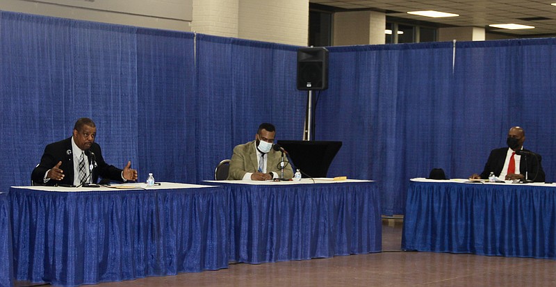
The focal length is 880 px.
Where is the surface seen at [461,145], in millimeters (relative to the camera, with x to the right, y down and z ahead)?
(2263, 26, 10922)

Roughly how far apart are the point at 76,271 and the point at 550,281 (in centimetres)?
376

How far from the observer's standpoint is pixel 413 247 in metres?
9.02

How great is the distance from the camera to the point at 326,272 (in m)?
7.45

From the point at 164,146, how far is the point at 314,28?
7406 mm

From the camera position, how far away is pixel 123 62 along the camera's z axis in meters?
9.29

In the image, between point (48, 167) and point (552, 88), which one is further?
point (552, 88)

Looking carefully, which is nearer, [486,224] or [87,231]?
[87,231]

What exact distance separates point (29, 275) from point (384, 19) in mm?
11460

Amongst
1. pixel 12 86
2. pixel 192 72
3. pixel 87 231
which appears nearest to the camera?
pixel 87 231

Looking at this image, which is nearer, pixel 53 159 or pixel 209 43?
pixel 53 159

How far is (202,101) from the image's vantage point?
10227 millimetres

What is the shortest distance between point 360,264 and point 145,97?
3120 mm

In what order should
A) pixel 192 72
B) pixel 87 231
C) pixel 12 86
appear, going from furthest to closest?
1. pixel 192 72
2. pixel 12 86
3. pixel 87 231

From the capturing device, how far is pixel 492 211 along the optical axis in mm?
8609

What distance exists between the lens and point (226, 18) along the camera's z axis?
1158 cm

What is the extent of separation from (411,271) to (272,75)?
427 cm

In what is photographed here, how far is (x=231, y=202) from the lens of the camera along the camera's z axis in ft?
25.4

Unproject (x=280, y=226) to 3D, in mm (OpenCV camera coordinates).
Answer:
(22, 741, 7852)

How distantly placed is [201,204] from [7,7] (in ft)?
11.6

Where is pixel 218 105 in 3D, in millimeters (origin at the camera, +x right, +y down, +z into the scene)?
(-702, -451, 10438)

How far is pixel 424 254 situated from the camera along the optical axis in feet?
28.7

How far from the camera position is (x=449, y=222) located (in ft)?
29.0
